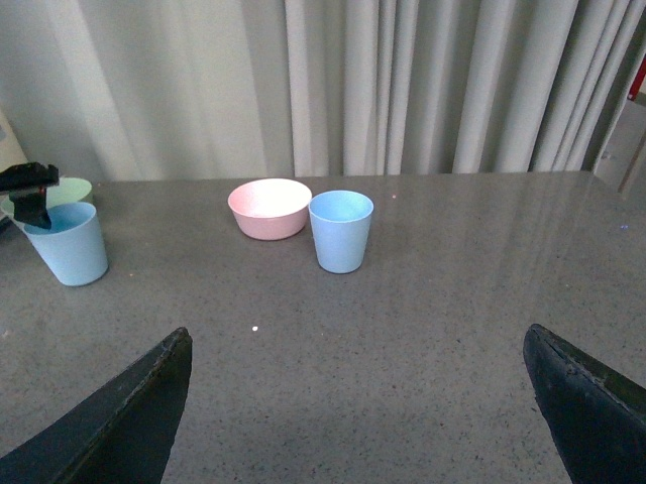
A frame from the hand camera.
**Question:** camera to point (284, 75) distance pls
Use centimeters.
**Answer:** That's 64.2 centimeters.

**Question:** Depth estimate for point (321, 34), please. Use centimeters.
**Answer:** The camera is 60.0 centimeters from point (321, 34).

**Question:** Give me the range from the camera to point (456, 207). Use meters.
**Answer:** 0.639 meters or so.

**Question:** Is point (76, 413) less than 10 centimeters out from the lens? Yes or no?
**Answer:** Yes.

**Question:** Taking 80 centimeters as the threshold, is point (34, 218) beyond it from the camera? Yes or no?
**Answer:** No.

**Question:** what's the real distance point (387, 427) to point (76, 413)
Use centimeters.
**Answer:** Estimated: 29.8 centimeters.

